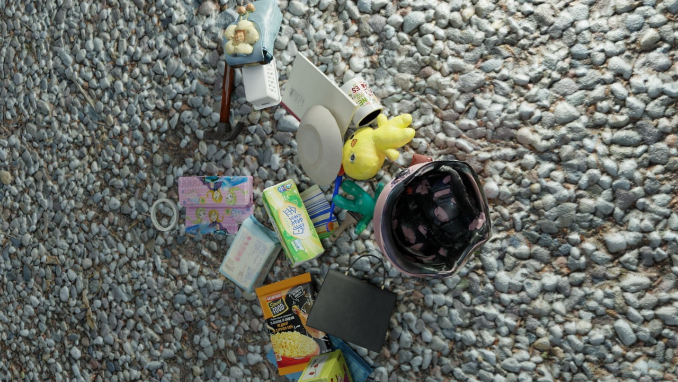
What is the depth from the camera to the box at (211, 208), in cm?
130.3
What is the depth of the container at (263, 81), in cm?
122.7
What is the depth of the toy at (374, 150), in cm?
107.8
